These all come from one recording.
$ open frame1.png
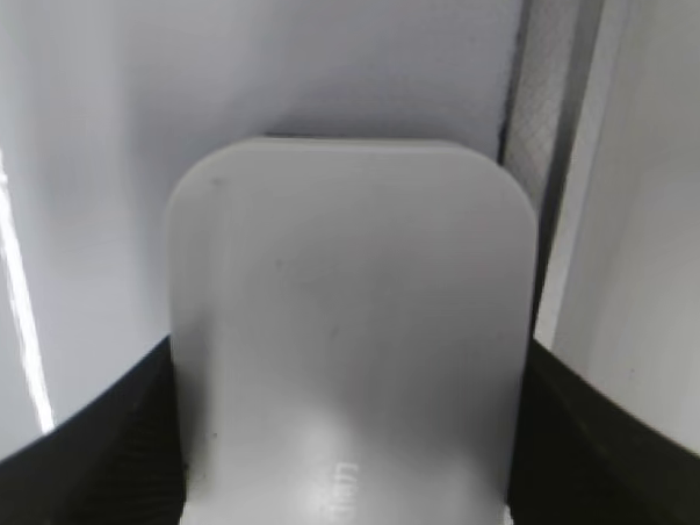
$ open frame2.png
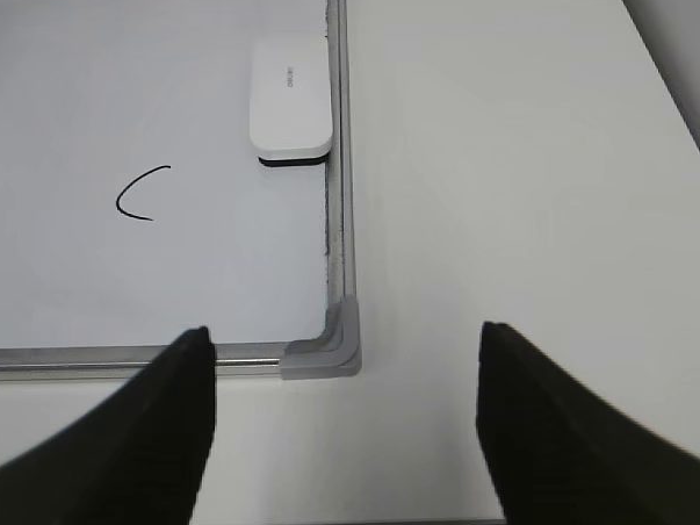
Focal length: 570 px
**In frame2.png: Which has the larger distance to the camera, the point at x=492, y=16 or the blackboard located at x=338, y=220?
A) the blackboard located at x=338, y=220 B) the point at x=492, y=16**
B

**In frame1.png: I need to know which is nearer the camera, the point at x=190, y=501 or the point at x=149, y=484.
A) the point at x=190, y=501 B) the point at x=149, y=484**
B

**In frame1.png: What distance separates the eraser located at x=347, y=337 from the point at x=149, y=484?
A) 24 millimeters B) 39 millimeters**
B

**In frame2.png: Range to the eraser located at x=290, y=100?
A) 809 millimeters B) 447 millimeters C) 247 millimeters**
B

